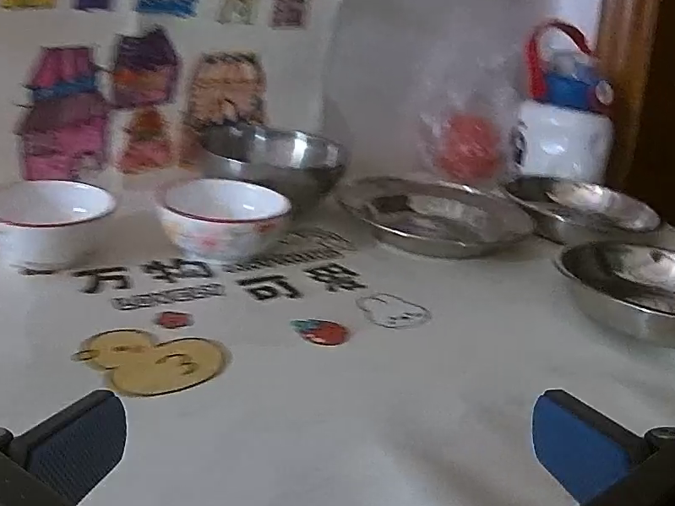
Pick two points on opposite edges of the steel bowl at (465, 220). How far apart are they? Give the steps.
Physical span ≈ 15.1 cm
Edge pixels: (346, 209), (532, 230)
Apparent span = sqrt((532 - 346)^2 + (230 - 209)^2) = 187 px
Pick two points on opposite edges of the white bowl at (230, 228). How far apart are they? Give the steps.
Physical span ≈ 8.1 cm
Edge pixels: (160, 221), (289, 221)
Apparent span = 289 - 160 = 129 px
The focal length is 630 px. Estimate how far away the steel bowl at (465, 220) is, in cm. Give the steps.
Distance = focal length * physical span / apparent span = 630 * 15.1 / 187 = 50.9 cm
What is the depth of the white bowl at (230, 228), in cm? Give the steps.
Distance = focal length * physical span / apparent span = 630 * 8.1 / 129 = 39.6 cm
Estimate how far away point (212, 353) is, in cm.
30.7
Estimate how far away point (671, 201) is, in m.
0.78
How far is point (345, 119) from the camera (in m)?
0.62
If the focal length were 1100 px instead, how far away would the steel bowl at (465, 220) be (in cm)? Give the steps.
Distance = focal length * physical span / apparent span = 1100 * 15.1 / 187 = 88.8 cm
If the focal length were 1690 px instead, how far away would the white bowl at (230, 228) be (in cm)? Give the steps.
Distance = focal length * physical span / apparent span = 1690 * 8.1 / 129 = 106.1 cm
